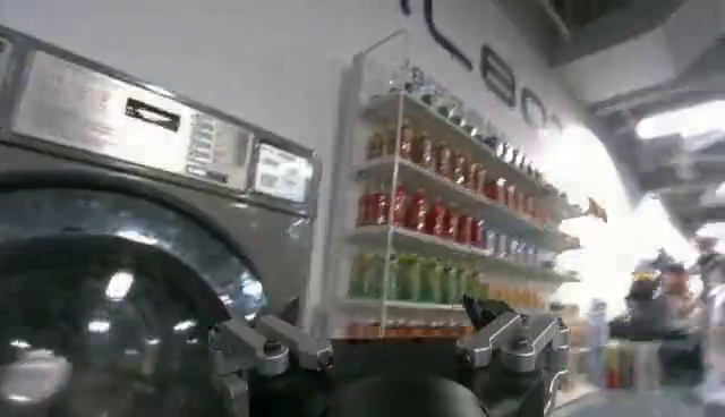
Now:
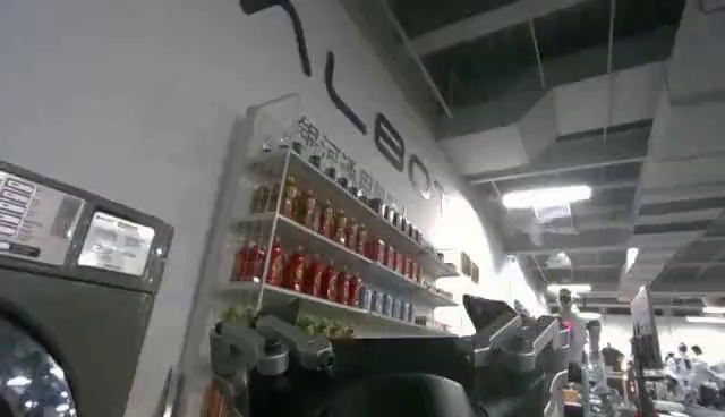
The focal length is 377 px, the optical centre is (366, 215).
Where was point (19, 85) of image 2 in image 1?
[170, 63]
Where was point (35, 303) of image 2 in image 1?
[230, 223]
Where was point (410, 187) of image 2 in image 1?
[525, 124]
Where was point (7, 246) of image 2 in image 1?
[204, 173]
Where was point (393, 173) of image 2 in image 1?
[505, 110]
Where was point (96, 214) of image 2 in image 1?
[262, 146]
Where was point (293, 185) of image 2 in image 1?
[409, 127]
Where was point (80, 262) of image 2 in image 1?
[256, 188]
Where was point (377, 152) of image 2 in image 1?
[486, 89]
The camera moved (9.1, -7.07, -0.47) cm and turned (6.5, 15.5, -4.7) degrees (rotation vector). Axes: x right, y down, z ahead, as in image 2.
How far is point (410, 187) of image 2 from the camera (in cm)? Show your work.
In image 1: (525, 124)
Lens distortion: small
Corrected for the turn = (525, 124) rotated by (-6.5, -15.5, 4.7) degrees = (417, 181)
Shift in x = 417 - 410 = 7 px, too small to triangulate
Estimated depth ≈ 391.0 cm
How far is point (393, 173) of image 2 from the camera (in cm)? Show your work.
In image 1: (505, 110)
Lens distortion: small
Corrected for the turn = (505, 110) rotated by (-6.5, -15.5, 4.7) degrees = (401, 167)
Shift in x = 401 - 393 = 8 px, too small to triangulate
Estimated depth ≈ 362.1 cm
